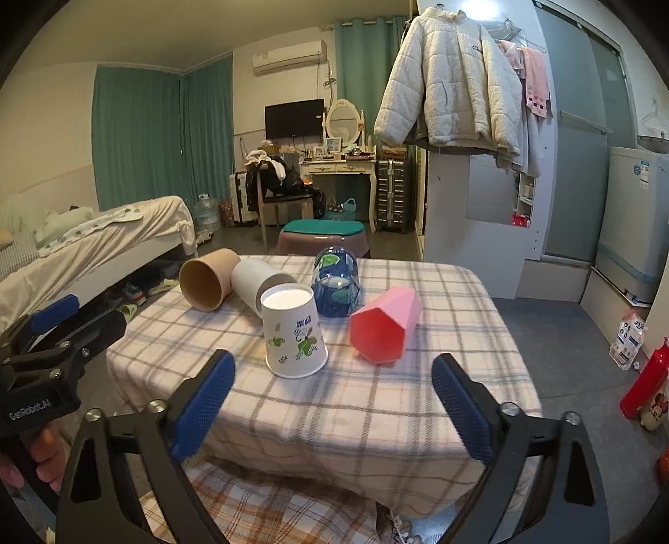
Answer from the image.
Depth of the point at (293, 319) from the viewer? Give it in cm. A rough figure will do. Write numbers in words. Answer: twenty-four centimetres
what is distance of the point at (136, 377) to the camera
Give it in cm. A rough figure will do. Write numbers in words. Answer: twenty-four centimetres
Estimate how far from the lens the point at (353, 135) is. Give it in cm. A rough figure will do. Write numbers in words. Answer: two hundred forty-four centimetres
which is deeper the point at (226, 109) or the point at (345, 501) Answer: the point at (226, 109)
